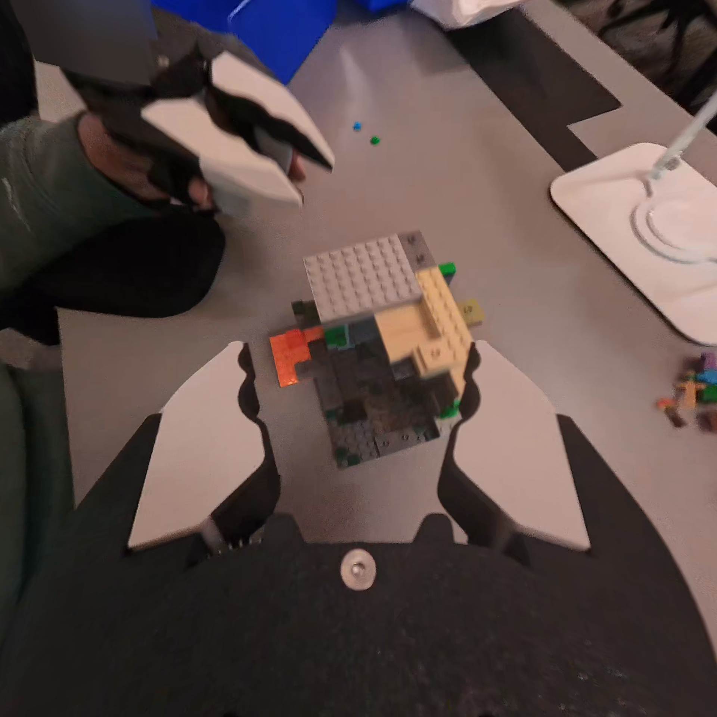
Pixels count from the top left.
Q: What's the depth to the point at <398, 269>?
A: around 19.0cm
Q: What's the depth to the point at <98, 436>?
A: around 25.1cm
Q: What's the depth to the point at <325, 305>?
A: around 18.1cm
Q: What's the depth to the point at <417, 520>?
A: around 22.6cm
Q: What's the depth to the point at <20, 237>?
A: around 24.9cm
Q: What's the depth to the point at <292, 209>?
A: around 33.3cm
